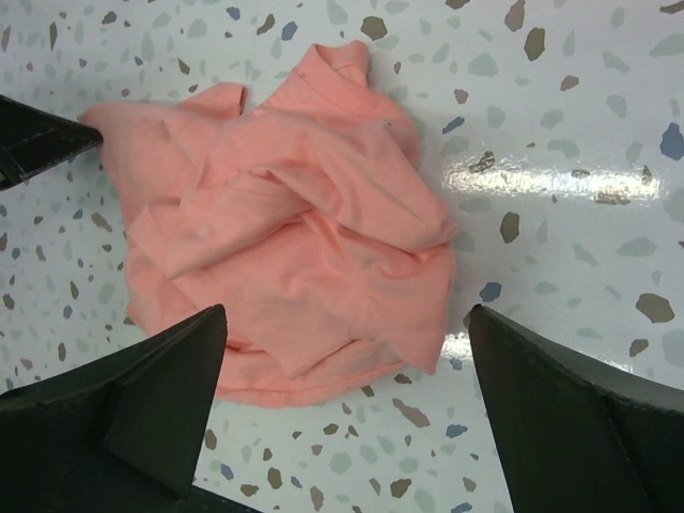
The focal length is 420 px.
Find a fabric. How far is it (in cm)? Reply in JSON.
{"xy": [289, 213], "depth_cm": 26.6}
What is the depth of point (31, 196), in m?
0.447
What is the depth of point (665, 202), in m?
0.249
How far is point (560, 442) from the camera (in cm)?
8.4
